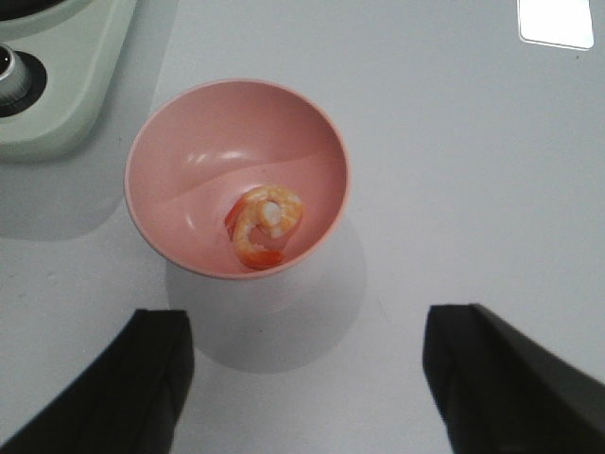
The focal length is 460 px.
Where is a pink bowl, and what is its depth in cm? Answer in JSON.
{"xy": [228, 137], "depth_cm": 33.0}
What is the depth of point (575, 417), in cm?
6.8
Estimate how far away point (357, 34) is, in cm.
40.5
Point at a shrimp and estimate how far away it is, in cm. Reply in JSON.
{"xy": [271, 208], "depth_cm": 30.5}
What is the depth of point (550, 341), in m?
0.311
